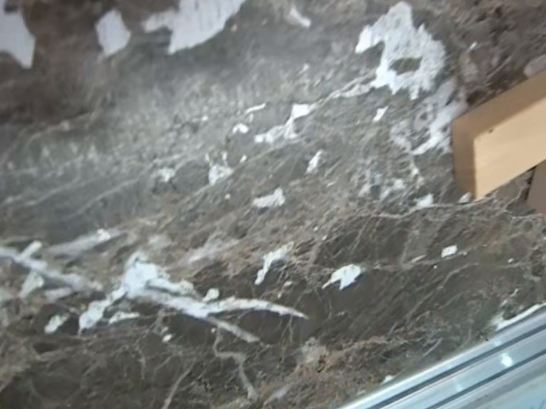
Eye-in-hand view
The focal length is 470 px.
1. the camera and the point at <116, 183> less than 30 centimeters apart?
yes
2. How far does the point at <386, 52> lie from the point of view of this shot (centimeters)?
14.7 centimeters
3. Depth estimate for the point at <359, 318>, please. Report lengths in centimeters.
21.6 centimeters
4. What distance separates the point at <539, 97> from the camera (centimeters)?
16.4 centimeters
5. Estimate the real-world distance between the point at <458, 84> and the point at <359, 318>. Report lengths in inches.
4.2 inches
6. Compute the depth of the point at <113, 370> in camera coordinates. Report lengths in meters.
0.179 meters
